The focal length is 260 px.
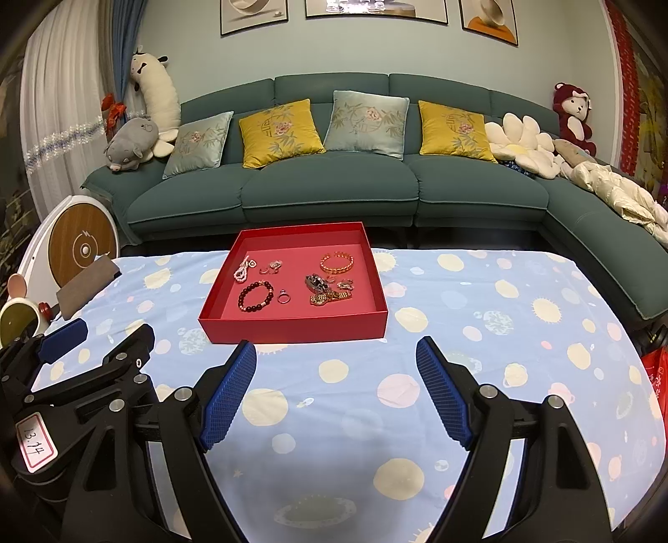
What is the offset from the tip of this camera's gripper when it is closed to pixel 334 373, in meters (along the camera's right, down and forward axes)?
(-0.001, 0.084, 0.157)

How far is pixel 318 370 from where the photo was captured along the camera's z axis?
290 mm

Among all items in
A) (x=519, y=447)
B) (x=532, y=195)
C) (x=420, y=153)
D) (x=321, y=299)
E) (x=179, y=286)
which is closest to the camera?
(x=519, y=447)

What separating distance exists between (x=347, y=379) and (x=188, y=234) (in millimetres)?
1108

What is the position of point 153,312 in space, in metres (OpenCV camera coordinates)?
(-0.322, 0.073, 0.372)

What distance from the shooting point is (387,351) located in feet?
1.003

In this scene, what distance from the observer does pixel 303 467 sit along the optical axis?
0.195 metres

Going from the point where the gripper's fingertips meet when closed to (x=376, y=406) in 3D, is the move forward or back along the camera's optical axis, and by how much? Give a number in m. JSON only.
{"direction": "forward", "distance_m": 0.118}

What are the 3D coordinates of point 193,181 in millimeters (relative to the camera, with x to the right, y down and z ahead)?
(-681, -431, 1057)

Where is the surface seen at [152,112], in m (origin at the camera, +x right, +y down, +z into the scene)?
(-1.316, -1.147, 1.241)

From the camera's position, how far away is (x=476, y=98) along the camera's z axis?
1195 mm

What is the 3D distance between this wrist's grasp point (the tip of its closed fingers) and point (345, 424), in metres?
0.160

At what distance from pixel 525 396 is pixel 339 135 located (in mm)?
1319

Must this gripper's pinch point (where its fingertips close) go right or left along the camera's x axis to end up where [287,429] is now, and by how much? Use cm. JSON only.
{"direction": "left", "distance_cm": 5.1}

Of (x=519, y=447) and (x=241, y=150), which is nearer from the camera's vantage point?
(x=519, y=447)

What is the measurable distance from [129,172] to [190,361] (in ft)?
4.408

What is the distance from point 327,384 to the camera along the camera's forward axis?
0.273 m

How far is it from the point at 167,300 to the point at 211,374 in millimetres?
406

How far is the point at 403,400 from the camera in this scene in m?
0.250

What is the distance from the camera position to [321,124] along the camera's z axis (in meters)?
1.259

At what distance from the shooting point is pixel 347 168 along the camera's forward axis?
1.010 meters

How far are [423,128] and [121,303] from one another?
1476 millimetres

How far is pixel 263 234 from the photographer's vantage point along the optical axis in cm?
48.9

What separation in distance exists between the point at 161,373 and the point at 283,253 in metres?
0.315

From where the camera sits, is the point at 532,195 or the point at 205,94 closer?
the point at 532,195

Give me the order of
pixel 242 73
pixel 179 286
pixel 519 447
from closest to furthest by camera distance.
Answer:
pixel 519 447, pixel 179 286, pixel 242 73
